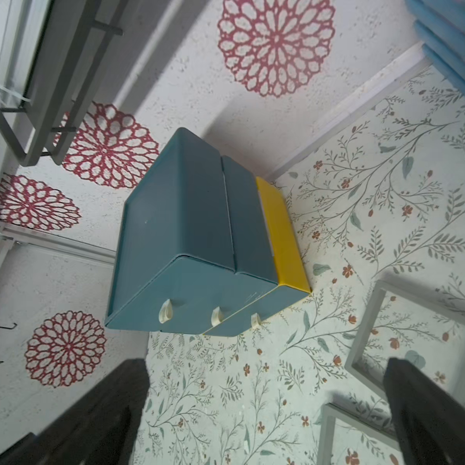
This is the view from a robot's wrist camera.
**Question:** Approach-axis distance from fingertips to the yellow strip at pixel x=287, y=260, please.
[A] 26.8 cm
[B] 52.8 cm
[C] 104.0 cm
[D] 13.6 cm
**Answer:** A

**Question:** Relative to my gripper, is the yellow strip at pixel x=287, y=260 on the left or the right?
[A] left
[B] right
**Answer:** B

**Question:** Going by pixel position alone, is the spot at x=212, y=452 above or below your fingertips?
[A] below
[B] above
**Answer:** A

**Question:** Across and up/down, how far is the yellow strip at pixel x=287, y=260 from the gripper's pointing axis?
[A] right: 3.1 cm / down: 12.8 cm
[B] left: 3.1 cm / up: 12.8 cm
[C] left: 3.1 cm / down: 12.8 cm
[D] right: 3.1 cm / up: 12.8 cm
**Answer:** A

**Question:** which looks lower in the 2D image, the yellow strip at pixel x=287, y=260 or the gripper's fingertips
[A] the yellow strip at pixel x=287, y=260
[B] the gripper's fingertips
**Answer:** B

